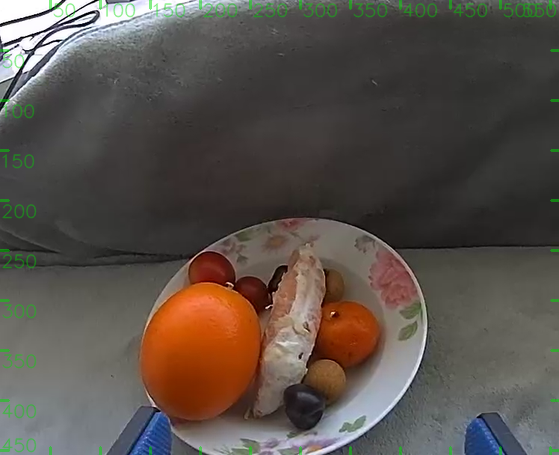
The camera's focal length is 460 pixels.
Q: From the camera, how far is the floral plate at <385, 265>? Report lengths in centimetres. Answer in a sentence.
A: I'd say 28.9 centimeters.
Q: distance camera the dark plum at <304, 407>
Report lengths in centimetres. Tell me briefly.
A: Close to 22.5 centimeters.
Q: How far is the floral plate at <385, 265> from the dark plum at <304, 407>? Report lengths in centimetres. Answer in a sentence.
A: That's roughly 11.0 centimeters.
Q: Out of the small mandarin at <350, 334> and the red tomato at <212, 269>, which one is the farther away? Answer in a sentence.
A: The red tomato is the farther one.
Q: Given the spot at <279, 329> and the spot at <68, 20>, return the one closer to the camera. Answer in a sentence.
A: The closer one is the spot at <279, 329>.
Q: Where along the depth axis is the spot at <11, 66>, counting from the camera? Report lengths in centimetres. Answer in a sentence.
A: Its depth is about 33.3 centimeters.
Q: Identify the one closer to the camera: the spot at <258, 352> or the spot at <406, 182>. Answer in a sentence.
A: Pretty sure it's the spot at <258, 352>.
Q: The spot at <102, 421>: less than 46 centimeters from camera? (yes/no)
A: yes
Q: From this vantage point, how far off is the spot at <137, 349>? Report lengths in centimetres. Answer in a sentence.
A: The depth is 31.8 centimeters.
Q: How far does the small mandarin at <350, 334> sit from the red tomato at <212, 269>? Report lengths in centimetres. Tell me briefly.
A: 10.3 centimeters
